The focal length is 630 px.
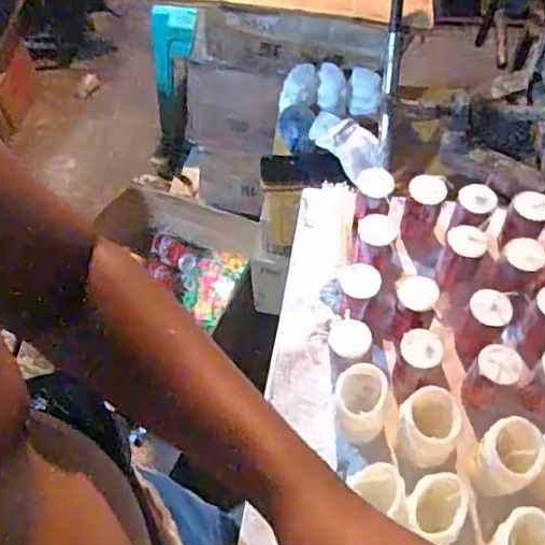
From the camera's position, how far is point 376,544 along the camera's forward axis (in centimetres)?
30.5

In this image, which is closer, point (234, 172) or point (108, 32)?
point (234, 172)

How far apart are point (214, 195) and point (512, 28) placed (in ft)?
3.083

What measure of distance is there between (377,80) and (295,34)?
0.154 metres

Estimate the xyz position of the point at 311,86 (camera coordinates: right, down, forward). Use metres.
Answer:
(0.064, -0.309, 1.051)

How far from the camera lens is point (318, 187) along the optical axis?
979mm

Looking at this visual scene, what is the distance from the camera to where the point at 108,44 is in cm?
198.6

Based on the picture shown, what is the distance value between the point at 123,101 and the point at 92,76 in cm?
12.0

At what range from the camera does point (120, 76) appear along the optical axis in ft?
6.650

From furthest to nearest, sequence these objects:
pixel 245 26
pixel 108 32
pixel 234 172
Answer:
pixel 108 32 → pixel 234 172 → pixel 245 26

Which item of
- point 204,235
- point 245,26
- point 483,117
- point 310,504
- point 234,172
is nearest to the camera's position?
point 310,504

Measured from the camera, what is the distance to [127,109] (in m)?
2.076

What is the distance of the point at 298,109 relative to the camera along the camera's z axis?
1.020 meters

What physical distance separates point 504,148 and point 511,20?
937mm

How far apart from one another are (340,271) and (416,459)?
10.02 inches

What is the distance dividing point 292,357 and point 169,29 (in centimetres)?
105.1

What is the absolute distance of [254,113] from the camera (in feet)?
3.955

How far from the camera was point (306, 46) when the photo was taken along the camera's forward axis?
1059 millimetres

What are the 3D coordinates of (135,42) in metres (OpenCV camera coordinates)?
(-0.424, -0.714, 1.963)

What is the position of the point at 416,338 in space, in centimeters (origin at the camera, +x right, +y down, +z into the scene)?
(16.8, 7.7, 73.6)

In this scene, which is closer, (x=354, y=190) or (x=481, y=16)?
(x=354, y=190)

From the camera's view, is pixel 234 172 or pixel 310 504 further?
pixel 234 172

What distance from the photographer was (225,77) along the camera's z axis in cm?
117.9
